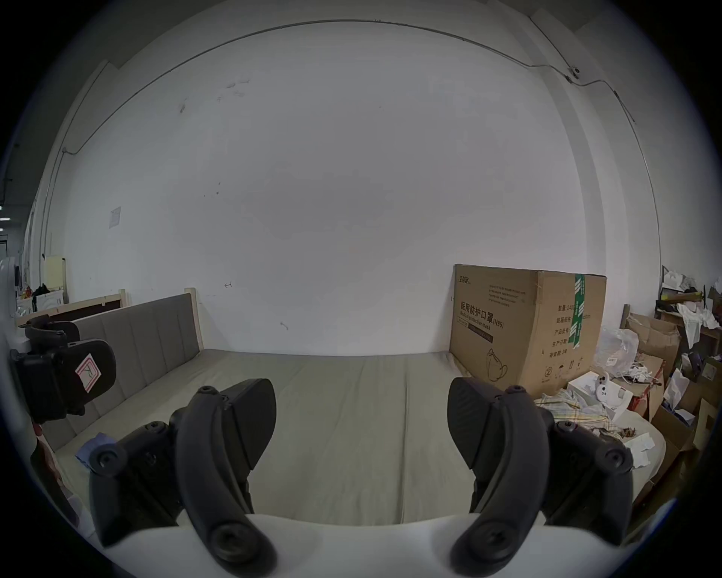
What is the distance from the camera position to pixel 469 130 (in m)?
0.98

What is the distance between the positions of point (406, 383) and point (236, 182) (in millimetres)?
1344

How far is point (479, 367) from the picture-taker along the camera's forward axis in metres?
0.80

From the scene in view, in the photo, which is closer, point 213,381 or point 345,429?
point 345,429

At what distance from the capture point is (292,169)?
0.99 metres

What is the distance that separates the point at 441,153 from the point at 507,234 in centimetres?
61.5

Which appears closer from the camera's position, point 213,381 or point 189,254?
point 213,381

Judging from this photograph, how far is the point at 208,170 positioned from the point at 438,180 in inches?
53.83

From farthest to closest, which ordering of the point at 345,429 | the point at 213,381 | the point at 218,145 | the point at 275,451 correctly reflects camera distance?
the point at 218,145 > the point at 213,381 > the point at 345,429 > the point at 275,451

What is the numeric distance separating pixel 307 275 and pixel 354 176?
0.57 meters

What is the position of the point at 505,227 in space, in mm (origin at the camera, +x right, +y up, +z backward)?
(876, 377, -1068)

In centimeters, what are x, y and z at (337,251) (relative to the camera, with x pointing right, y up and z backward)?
(-11.9, 19.1, -105.4)

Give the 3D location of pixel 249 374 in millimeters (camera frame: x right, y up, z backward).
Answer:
(-507, -388, -841)

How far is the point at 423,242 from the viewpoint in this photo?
1.07 metres

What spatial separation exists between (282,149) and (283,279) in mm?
732

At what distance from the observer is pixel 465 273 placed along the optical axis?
38.71 inches

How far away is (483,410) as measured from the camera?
0.07 m

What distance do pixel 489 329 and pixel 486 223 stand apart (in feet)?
2.15

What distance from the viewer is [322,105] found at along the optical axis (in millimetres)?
936

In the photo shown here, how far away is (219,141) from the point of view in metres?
0.93

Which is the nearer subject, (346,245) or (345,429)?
(345,429)

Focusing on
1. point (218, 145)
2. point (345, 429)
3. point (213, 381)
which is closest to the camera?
point (345, 429)

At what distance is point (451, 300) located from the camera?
1.11 meters
